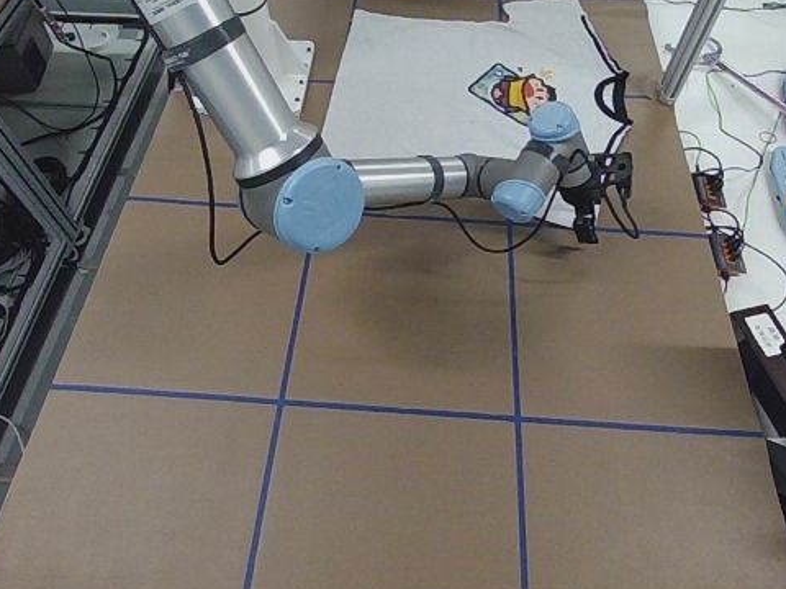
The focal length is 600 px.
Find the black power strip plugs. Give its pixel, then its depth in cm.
(727, 247), 128.7 cm
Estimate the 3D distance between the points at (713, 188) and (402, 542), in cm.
103.0
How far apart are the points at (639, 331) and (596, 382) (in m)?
0.14
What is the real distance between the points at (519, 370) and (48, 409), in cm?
80.4
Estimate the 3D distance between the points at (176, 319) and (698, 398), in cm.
93.3
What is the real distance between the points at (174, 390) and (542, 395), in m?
0.63
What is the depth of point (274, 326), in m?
1.11
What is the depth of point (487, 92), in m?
1.46
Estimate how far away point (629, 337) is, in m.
1.09
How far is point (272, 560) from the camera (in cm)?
89.0
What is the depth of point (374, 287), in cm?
115.1
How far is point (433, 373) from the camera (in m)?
1.06
